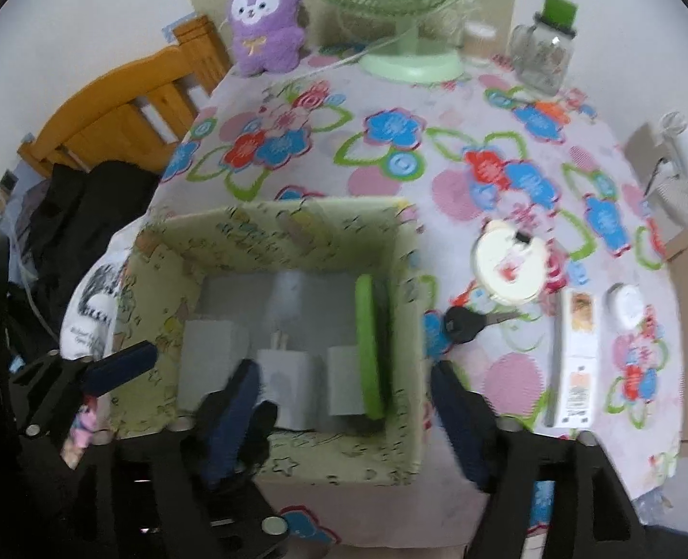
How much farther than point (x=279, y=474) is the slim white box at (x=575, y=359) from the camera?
2.6 in
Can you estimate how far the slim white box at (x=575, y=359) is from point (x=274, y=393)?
9.5 in
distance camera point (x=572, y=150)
11.2 in
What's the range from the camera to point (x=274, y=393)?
7.6 in
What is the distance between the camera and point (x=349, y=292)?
9.5 in
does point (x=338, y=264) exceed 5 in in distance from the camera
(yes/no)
Yes
